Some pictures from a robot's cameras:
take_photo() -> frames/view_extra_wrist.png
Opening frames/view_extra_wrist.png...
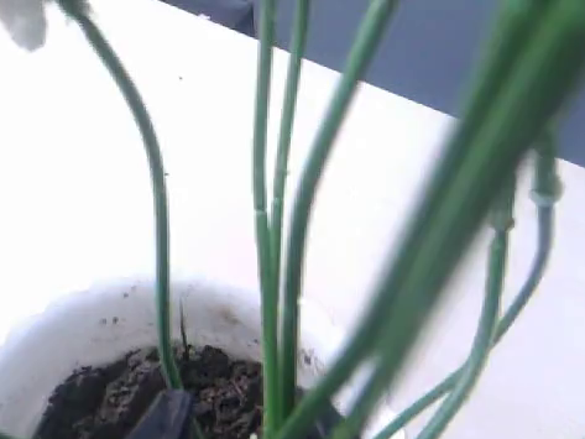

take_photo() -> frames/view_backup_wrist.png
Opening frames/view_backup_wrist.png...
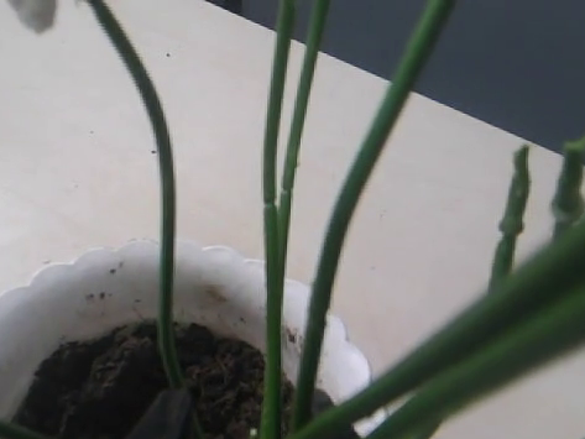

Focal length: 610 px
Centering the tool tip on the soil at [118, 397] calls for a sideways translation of 40 millimetres to the left.
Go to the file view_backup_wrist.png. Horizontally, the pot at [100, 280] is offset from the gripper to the left.
